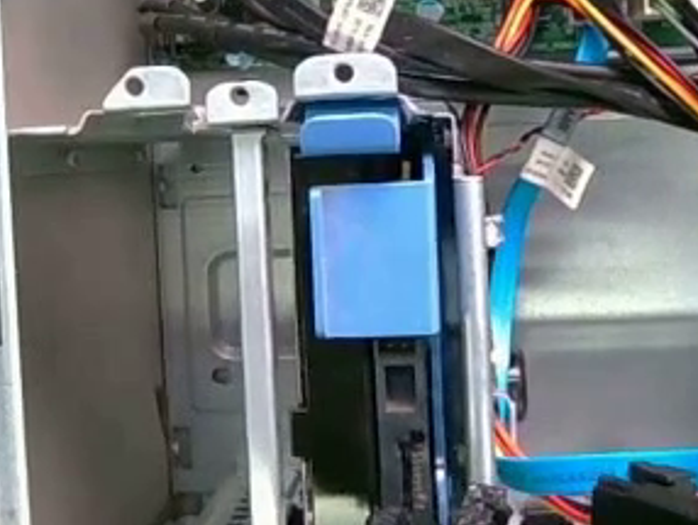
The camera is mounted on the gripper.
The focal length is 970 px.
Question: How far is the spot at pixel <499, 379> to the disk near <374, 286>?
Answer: ~0.087 m.

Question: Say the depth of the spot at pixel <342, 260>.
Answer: ~0.164 m.

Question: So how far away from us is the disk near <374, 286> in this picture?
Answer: ~0.164 m.

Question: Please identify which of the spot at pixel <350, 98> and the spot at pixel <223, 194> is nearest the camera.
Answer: The spot at pixel <350, 98>.

